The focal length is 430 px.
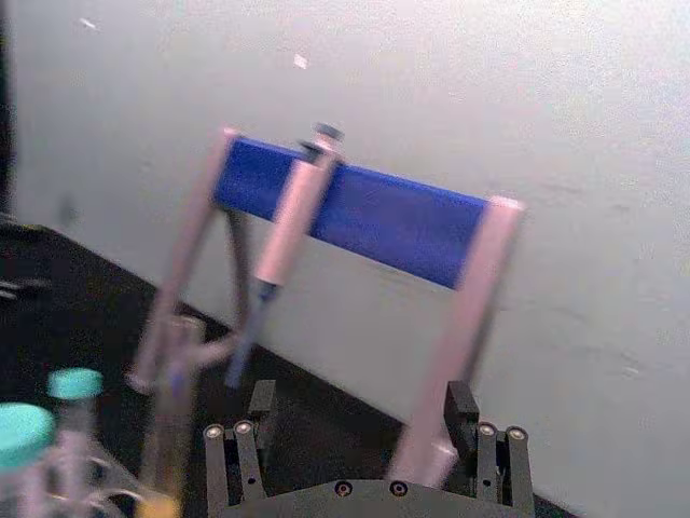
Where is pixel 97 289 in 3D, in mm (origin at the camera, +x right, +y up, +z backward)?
(-360, -45, -620)

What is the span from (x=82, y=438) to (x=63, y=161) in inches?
27.29

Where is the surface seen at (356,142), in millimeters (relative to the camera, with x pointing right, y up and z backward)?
(15, 128, -467)

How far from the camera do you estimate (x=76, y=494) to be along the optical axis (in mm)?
244

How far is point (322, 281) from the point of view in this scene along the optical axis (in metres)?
0.512

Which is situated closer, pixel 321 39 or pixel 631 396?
pixel 631 396

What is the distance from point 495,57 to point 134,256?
1.989 ft

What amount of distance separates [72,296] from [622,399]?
2.178ft

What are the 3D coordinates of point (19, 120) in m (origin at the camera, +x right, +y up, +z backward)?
(-0.631, 0.272, -0.822)

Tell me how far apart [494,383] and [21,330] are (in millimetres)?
529

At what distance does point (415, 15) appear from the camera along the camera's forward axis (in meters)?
0.414

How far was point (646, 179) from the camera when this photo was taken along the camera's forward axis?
0.341 metres

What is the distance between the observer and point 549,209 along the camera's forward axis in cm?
37.9

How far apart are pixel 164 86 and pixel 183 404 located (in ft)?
1.758

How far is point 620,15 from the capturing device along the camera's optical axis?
334 mm

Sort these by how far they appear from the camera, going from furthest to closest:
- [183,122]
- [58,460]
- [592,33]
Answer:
[183,122] → [592,33] → [58,460]

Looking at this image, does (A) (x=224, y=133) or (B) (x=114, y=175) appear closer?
(A) (x=224, y=133)

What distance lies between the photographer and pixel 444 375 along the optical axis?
0.295 meters

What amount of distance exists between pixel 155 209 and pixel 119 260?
13.8 cm

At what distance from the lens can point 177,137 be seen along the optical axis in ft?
2.003

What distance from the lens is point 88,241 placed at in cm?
76.3

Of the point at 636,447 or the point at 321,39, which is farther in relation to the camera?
the point at 321,39

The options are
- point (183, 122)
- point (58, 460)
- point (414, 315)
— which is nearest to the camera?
point (58, 460)
